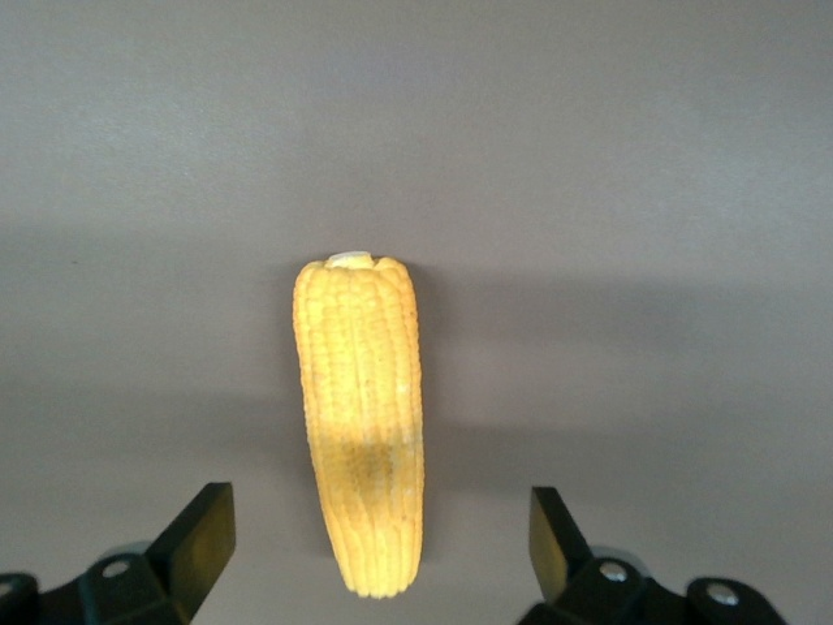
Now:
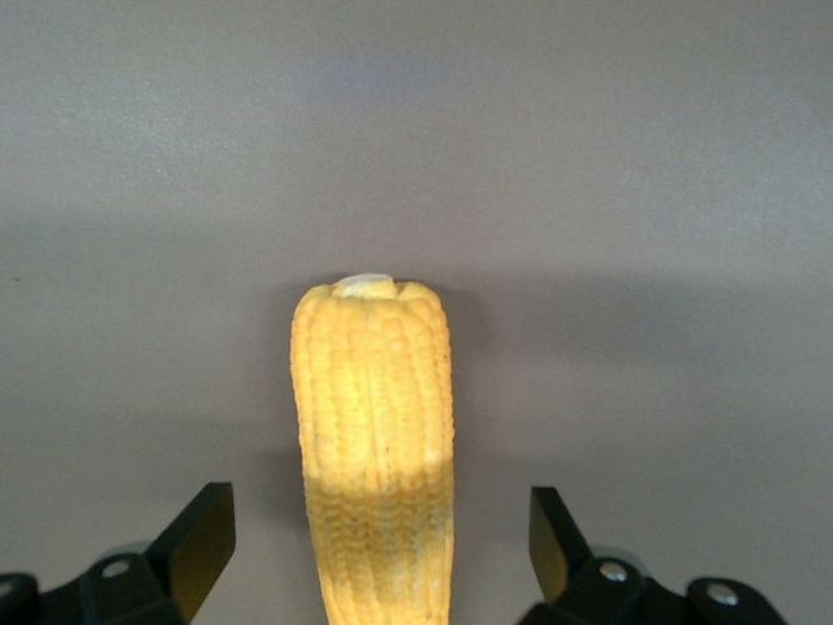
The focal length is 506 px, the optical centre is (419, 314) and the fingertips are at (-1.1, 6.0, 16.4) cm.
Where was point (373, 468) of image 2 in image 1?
[356, 396]
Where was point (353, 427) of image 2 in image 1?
[341, 365]
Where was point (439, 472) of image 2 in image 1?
[408, 403]
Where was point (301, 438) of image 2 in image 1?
[302, 379]
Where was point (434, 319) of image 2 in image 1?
[401, 284]
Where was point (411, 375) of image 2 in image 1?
[384, 325]
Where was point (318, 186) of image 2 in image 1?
[313, 183]
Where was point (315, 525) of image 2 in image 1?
[315, 447]
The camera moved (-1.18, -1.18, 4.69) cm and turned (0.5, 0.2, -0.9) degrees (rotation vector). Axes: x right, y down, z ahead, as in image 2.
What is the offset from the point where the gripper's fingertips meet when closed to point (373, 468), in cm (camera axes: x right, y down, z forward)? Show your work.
Same point in image 1: (356, 396)
Lens distortion: small
With the camera's turn undone = (356, 396) rotated by (-0.5, -0.2, 0.9) degrees = (353, 400)
Disparity in y = 400 − 468 = -68 px
Pixels from centre = 400 − 314 = 86 px
Depth = (focal length × move down − pixels from centre × move ahead) ÷ disparity = (506 × (-1.18) − 86 × 4.69) ÷ (-68) = (-597.08 − 403.34) ÷ (-68) = -1000.42 ÷ (-68) = 14.7 cm
Right of the camera = (x − centre x) × depth ÷ focal length = (373 − 419) × 14.7 ÷ 506 = -1.3 cm
Down from the camera = (y − centre y) × depth ÷ focal length = (468 − 314) × 14.7 ÷ 506 = 4.5 cm
From the fingertips = (right, down, depth) − fingertips = (-1.3, 4.5, 14.7) − (-1.1, 6.0, 16.4) = (-0.2, -1.5, -1.7) cm
Is that point where the fingertips would close? maybe
